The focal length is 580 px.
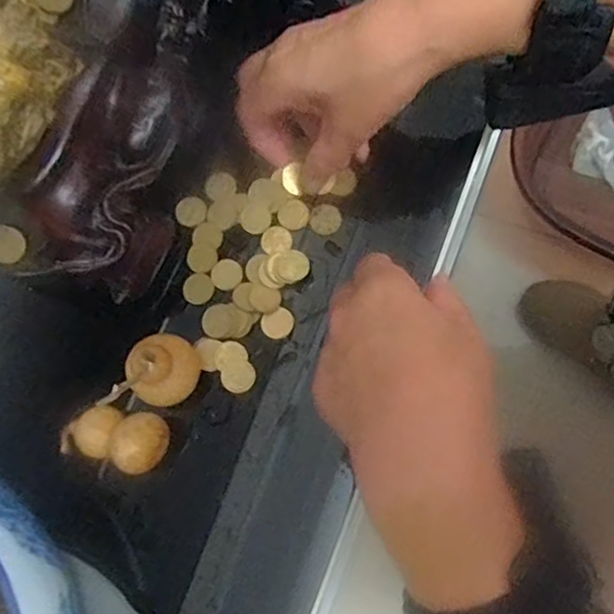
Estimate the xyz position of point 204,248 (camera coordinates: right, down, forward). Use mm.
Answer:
(-64, -36, 379)

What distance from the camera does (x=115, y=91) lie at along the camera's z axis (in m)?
0.348

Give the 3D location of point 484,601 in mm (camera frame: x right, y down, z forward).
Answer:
(61, 102, 189)

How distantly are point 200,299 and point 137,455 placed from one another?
10.2cm

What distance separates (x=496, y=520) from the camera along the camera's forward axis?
19.5 centimetres

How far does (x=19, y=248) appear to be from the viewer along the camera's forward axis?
34.3 cm

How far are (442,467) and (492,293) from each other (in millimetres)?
645

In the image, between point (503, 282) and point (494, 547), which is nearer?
point (494, 547)

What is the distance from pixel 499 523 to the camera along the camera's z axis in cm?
19.5

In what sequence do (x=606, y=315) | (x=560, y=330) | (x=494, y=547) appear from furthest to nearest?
(x=560, y=330)
(x=606, y=315)
(x=494, y=547)

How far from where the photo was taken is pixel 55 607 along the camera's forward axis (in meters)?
0.293

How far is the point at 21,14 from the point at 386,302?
0.758 feet

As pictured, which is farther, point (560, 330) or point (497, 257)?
point (497, 257)

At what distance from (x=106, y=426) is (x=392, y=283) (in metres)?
0.186

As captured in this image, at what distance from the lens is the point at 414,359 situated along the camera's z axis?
8.93 inches

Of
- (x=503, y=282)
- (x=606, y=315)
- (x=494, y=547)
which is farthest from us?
(x=503, y=282)

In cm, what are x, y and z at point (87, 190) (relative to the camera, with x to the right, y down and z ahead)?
(-12.1, -6.4, 34.2)

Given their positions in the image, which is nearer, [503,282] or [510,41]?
[510,41]

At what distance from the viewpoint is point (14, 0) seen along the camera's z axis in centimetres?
30.6

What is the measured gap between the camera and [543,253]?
0.802m

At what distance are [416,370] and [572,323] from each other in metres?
0.592

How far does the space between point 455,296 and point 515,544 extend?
0.126 metres

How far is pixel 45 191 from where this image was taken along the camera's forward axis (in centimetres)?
33.0
